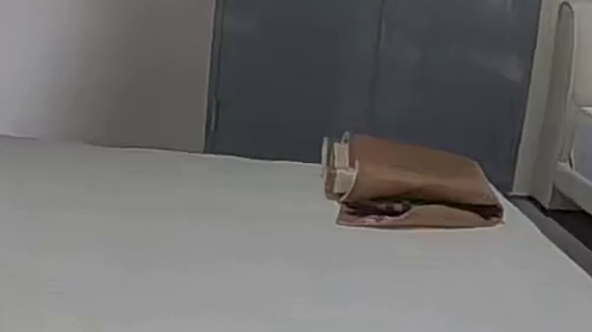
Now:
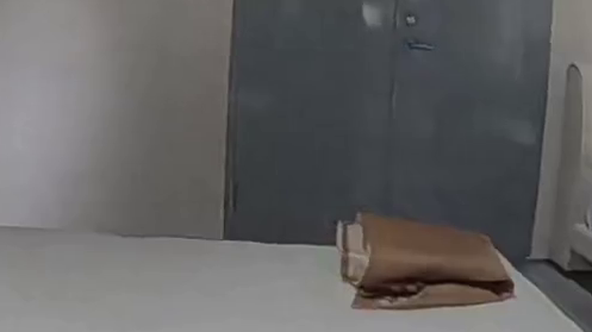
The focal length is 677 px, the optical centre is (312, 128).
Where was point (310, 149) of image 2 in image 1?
[296, 74]
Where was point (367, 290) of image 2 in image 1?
[353, 207]
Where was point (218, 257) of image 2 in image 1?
[201, 172]
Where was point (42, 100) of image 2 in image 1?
[26, 16]
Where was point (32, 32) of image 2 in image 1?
out of view
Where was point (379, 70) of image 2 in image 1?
out of view
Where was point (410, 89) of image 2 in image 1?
[400, 18]
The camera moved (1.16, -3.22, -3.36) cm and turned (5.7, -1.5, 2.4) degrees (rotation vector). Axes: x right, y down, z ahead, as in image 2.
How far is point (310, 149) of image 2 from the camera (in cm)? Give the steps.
Same point in image 1: (296, 74)
Lens distortion: small
Corrected for the turn = (296, 74) rotated by (-5.7, 1.5, -2.4) degrees = (313, 142)
Parallax in y = 142 - 149 = -7 px, too small to triangulate
Estimated depth ≈ 298.5 cm
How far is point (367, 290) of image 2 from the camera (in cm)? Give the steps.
Same point in image 1: (353, 207)
Lens distortion: small
Corrected for the turn = (353, 207) rotated by (-5.7, 1.5, -2.4) degrees = (376, 274)
Parallax in y = 274 - 290 = -16 px
Pixels from centre = 274 - 128 = 146 px
Depth = (focal length × move down - pixels from centre × move ahead) / parallax = (677 × (-3.22) - 146 × (-3.36)) / (-16) = (-2179.94 - (-490.56)) / (-16) = -1689.38 / (-16) = 105.6 cm
